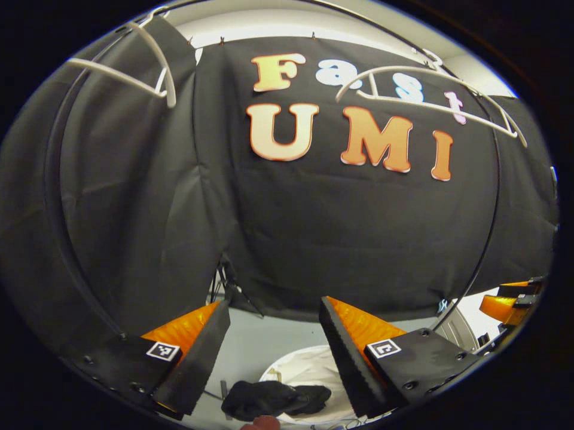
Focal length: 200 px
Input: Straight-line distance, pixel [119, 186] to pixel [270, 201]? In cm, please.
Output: around 62.4 centimeters
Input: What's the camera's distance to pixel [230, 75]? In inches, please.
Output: around 26.0 inches
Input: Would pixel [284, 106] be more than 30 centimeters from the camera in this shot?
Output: yes
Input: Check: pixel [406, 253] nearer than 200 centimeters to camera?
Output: yes
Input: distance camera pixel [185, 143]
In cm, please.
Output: around 71.1 centimeters
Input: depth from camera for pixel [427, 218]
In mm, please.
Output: around 804 millimeters
